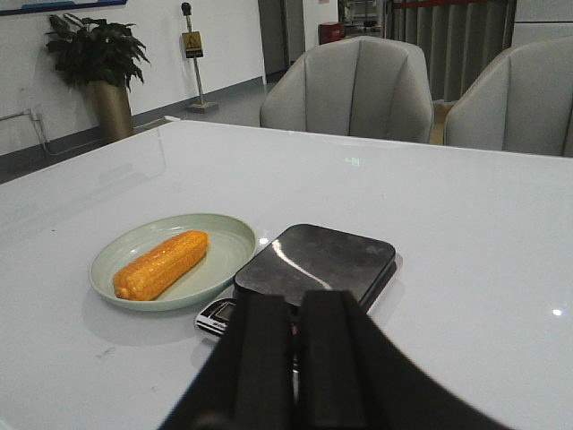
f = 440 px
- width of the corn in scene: 4.5 cm
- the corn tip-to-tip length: 12.8 cm
